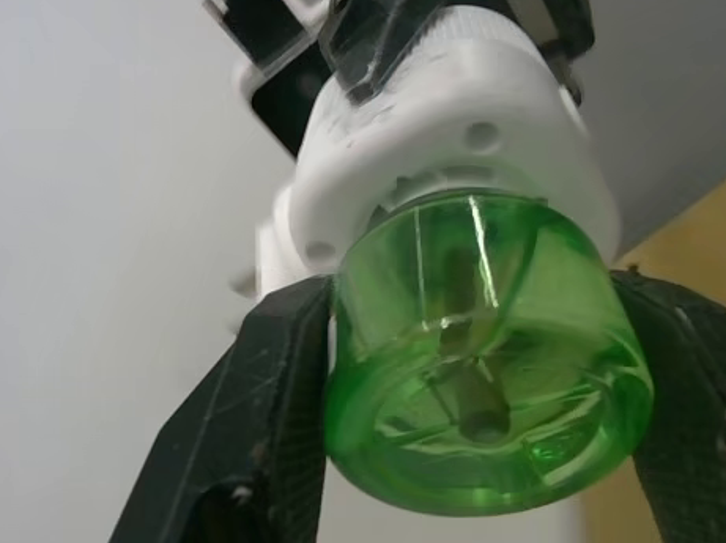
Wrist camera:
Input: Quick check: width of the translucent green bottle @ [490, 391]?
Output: ~3.7 cm
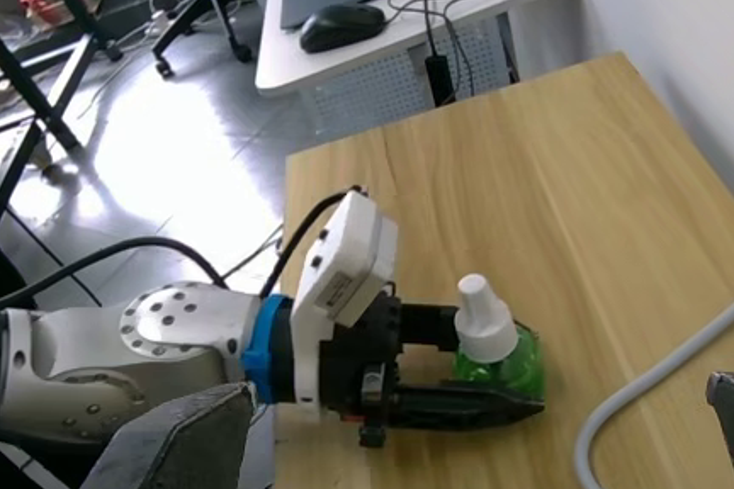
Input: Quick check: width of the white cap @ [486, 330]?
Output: ~2.7 cm
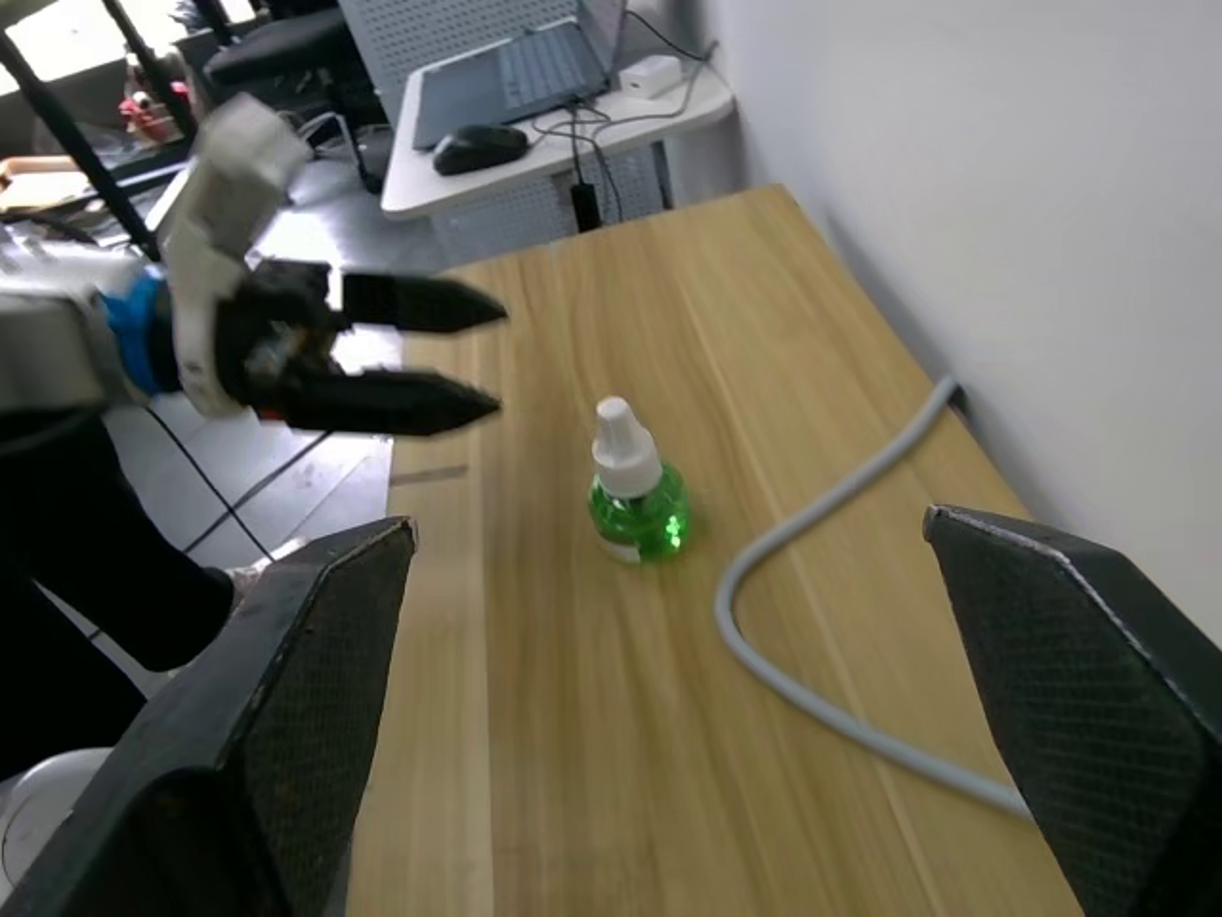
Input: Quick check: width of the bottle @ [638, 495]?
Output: ~4.0 cm
